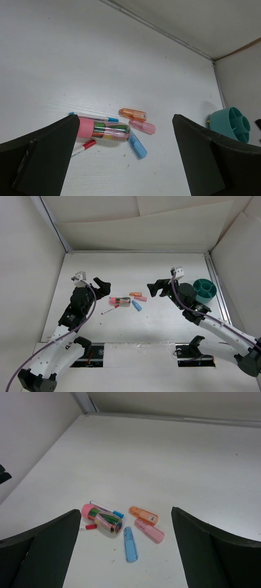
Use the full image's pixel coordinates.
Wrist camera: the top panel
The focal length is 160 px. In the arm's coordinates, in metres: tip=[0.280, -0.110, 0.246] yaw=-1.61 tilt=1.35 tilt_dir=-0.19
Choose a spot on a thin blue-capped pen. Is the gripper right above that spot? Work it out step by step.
Thin blue-capped pen: pixel (94, 117)
Spot straight below the gripper: (66, 147)
Offset right in the picture ≈ 0.054 m
Offset up in the picture ≈ 0.074 m
Picture right, in the arm's axes = (cos(yaw), sin(yaw)) = (cos(-1.61), sin(-1.61)) = (-0.039, -0.999)
Picture up, in the arm's axes = (-sin(yaw), cos(yaw)) = (0.999, -0.039)
Move = offset right × picture right + offset up × picture up = 0.054 × (-0.039, -0.999) + 0.074 × (0.999, -0.039) = (0.072, -0.057) m
Target = tip + move = (0.280, -0.110) + (0.072, -0.057) = (0.352, -0.167) m
Length of the move = √(0.072² + (-0.057)²) = 0.092 m
Lined up (within 0.02 m)? 0.092 ≥ 0.02, so no
